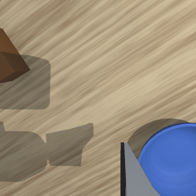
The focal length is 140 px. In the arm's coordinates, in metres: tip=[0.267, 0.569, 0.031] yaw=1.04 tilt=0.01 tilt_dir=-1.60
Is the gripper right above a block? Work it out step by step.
Block: at (3, 57)
Where the gripper would land: (82, 113)
Gap right in the image ≈ -0.067 m
Gap up in the image ≈ 0.065 m
Image right, in the arm's axes = (cos(yaw), sin(yaw)) = (cos(1.04), sin(1.04)) = (0.506, 0.862)
Image up, in the arm's axes = (-sin(yaw), cos(yaw)) = (-0.862, 0.506)
Move = gap right * image right + gap up * image up = -0.067 * (0.506, 0.862) + 0.065 * (-0.862, 0.506) = (-0.090, -0.025) m
Goal = tip + move = (0.267, 0.569) + (-0.090, -0.025) = (0.177, 0.544) m
Length of the move = sqrt((-0.090)^2 + (-0.025)^2) = 0.093 m
Lined up (within 0.02 m)? 0.093 >= 0.02, so no
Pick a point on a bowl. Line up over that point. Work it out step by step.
Bowl: at (188, 160)
Where the gripper would land: (82, 113)
Gap right in the image ≈ 0.135 m
Gap up in the image ≈ -0.061 m
Image right, in the arm's axes = (cos(yaw), sin(yaw)) = (cos(1.04), sin(1.04)) = (0.506, 0.862)
Image up, in the arm's axes = (-sin(yaw), cos(yaw)) = (-0.862, 0.506)
Move = gap right * image right + gap up * image up = 0.135 * (0.506, 0.862) + (-0.061) * (-0.862, 0.506) = (0.121, 0.086) m
Goal = tip + move = (0.267, 0.569) + (0.121, 0.086) = (0.388, 0.655) m
Length of the move = sqrt(0.121^2 + 0.086^2) = 0.148 m
Lined up to begin with (within 0.02 m)? 0.148 >= 0.02, so no
